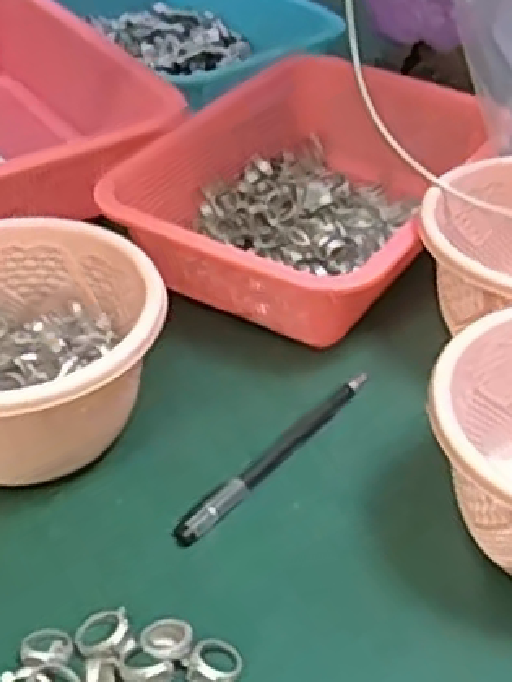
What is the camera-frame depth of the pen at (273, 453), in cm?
51.9
